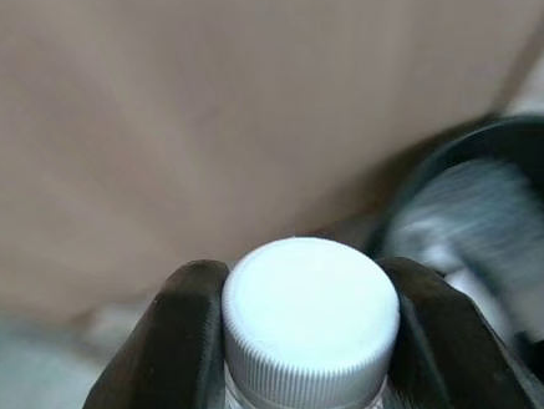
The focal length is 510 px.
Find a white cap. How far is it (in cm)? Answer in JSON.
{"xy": [309, 306], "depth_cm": 8.0}
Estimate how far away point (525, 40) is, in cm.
41.1
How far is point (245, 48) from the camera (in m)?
0.317
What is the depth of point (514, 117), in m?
0.474
